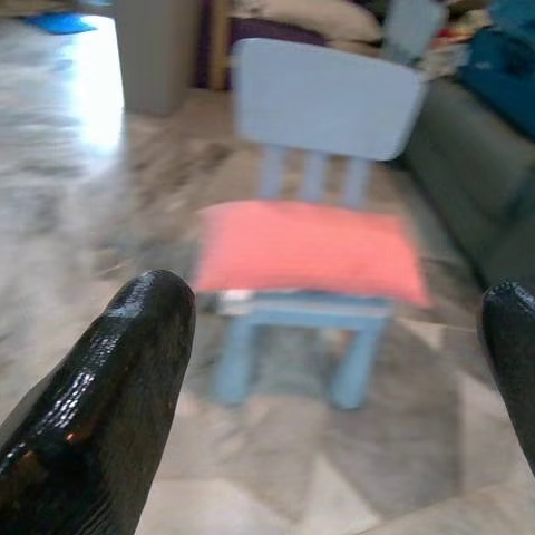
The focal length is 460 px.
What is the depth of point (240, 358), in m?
0.894
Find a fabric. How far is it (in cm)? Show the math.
Position in the image: (261, 244)
Edges: (204, 243), (416, 257)
Apparent size = sqrt((416 - 204)**2 + (257 - 243)**2) = 212 px
Actual size ~ 41.1 cm
Depth = focal length * actual size / apparent size = 460 * 41.1 / 212 = 89.2 cm
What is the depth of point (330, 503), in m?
0.859
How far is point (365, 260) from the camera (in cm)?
85.6
